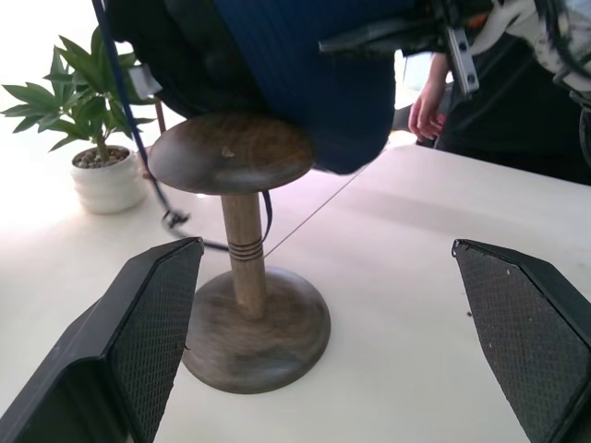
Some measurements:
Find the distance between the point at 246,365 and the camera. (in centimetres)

30.6 cm

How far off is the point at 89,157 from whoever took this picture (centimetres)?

49.9 cm

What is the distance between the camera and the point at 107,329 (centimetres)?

6.0 cm

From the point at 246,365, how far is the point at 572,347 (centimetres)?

27.9 cm

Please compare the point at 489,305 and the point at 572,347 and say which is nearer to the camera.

the point at 572,347

